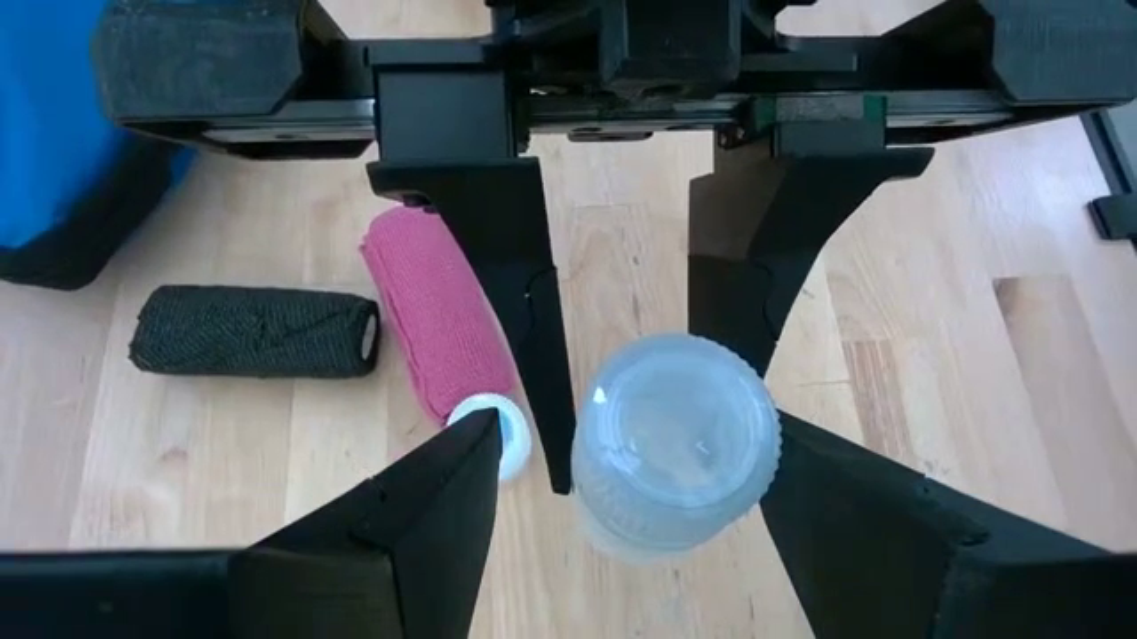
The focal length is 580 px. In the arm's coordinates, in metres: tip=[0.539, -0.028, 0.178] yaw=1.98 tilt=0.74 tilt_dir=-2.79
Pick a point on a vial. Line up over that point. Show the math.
Vial: at (675, 442)
Going straight down, the gripper lands at: (626, 425)
Offset right in the picture ~ 0.003 m
Offset up in the picture ~ -0.008 m
Picture right, in the arm's axes = (cos(yaw), sin(yaw)) = (cos(1.98), sin(1.98)) = (-0.398, 0.917)
Picture up, in the arm's axes = (-sin(yaw), cos(yaw)) = (-0.917, -0.398)
Move = offset right * picture right + offset up * picture up = 0.003 * (-0.398, 0.917) + (-0.008) * (-0.917, -0.398) = (0.006, 0.006) m
New position = tip + move = (0.539, -0.028) + (0.006, 0.006) = (0.545, -0.022) m
Distance to move = sqrt(0.006**2 + 0.006**2) = 0.008 m
Lined up already (within 0.02 m)? 0.008 < 0.02, so yes
